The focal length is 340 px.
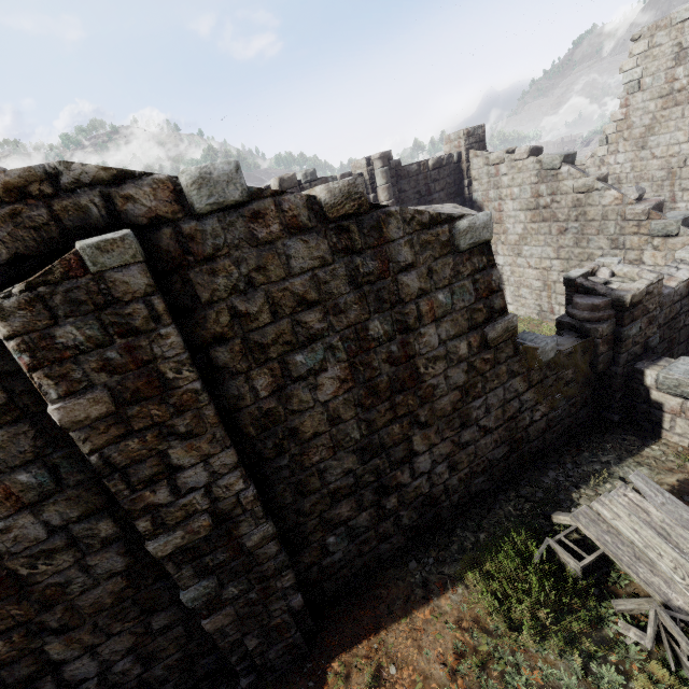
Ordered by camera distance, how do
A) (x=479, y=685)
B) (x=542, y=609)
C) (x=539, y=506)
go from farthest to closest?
(x=539, y=506), (x=542, y=609), (x=479, y=685)

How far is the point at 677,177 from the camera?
13203 mm

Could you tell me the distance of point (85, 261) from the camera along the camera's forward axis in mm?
3090

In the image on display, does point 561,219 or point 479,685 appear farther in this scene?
point 561,219

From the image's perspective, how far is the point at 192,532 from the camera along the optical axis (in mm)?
4250

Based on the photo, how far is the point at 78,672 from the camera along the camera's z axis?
4625 millimetres

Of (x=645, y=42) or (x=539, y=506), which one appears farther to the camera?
(x=645, y=42)

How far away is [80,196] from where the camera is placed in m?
3.27

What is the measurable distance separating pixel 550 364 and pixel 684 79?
13.3 meters

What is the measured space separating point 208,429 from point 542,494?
6909mm

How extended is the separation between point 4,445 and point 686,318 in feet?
45.5

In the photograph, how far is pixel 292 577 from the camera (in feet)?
17.1

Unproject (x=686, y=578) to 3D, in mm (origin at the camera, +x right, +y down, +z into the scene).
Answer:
(4841, 3316, 4879)

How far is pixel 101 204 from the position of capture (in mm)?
3350

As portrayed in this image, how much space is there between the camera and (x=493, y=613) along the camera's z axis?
5.53 metres

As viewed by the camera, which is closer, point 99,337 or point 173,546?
point 99,337

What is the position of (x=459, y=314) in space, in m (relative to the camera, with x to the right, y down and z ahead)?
(1.91, -0.49, 5.75)

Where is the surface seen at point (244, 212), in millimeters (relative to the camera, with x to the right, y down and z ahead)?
(-1134, -1501, 3922)

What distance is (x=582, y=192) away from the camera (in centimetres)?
1181

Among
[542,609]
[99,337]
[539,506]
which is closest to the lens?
[99,337]

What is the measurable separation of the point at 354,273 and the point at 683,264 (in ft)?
32.0

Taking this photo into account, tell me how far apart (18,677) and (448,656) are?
5.71 m

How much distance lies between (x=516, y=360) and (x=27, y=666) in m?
8.55
